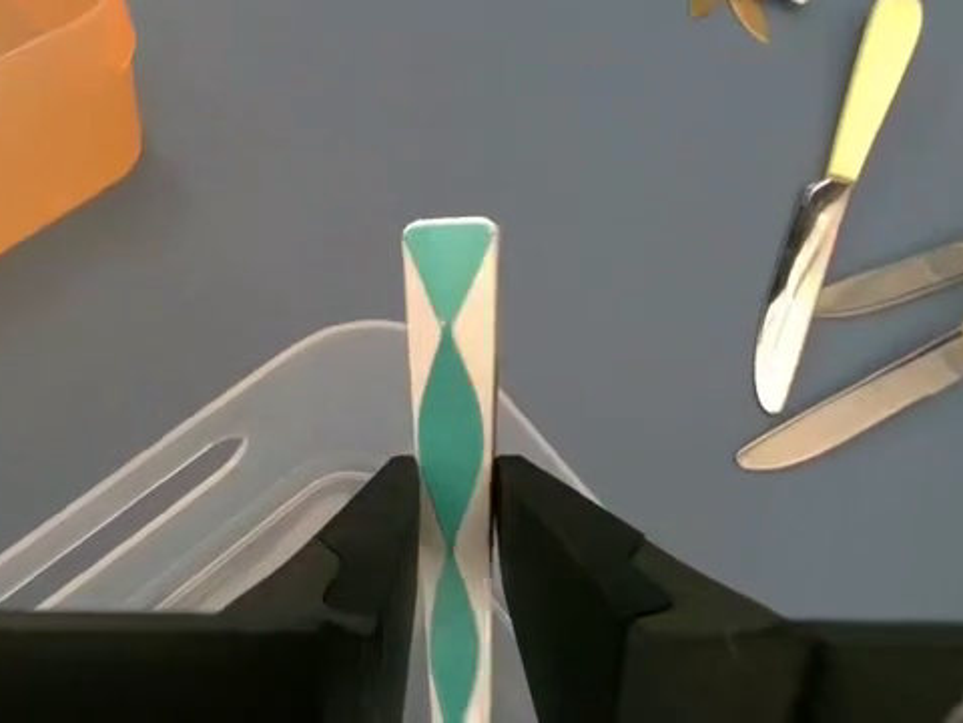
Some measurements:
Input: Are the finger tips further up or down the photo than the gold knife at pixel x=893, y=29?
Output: Down
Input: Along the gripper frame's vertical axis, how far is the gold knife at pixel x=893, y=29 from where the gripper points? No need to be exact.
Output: Up: 10 centimetres
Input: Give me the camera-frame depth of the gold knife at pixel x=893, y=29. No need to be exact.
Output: 27 centimetres
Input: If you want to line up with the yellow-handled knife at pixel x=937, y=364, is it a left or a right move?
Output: Right
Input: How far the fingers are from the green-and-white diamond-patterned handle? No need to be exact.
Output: 4 centimetres
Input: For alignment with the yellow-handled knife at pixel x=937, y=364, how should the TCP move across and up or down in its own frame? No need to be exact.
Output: Right: 19 centimetres, then down: 2 centimetres
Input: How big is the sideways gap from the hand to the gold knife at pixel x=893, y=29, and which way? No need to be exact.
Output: Right: 20 centimetres
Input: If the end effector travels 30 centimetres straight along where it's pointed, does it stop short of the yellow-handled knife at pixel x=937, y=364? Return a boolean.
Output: False
